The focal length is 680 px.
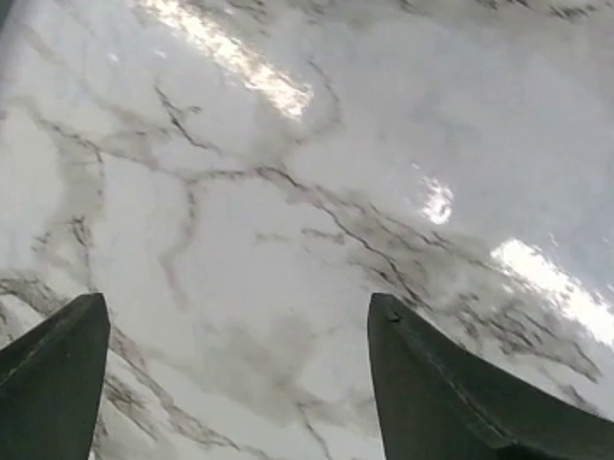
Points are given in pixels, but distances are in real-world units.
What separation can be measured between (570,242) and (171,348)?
0.532ft

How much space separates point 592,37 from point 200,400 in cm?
20.4

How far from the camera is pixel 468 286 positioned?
0.24m

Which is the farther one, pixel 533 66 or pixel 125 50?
pixel 125 50

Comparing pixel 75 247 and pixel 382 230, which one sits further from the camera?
pixel 75 247

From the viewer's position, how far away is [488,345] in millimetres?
243

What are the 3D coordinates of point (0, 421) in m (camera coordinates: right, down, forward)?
(-0.040, 0.025, 0.086)

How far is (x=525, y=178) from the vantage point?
0.22 meters

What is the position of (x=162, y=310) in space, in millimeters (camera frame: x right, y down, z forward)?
(-60, 34, 280)

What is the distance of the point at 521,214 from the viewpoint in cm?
22.4

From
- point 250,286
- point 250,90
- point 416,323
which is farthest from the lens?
point 250,286

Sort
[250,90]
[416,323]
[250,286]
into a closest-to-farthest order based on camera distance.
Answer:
[416,323]
[250,90]
[250,286]

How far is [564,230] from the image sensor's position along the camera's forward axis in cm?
22.1

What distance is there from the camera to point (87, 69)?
0.25 metres

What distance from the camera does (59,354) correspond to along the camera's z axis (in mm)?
111

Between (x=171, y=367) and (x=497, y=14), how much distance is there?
0.19 metres

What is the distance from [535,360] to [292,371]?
9.1 cm

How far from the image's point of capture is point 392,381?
0.12 metres

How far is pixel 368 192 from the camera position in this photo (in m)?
0.24

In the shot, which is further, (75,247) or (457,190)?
(75,247)

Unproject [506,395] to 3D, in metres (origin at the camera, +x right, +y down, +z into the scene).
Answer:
(0.026, 0.022, 0.090)

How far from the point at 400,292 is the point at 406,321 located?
12.3cm

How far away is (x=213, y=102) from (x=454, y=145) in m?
0.09
